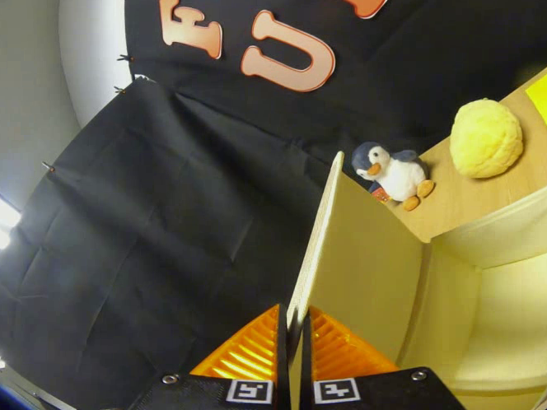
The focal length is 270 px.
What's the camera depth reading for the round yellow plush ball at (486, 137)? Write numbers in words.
Thirteen inches
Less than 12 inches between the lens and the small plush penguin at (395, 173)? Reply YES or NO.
NO
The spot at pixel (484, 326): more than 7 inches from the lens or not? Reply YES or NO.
YES
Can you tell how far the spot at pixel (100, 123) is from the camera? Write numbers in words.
Thirty-eight inches
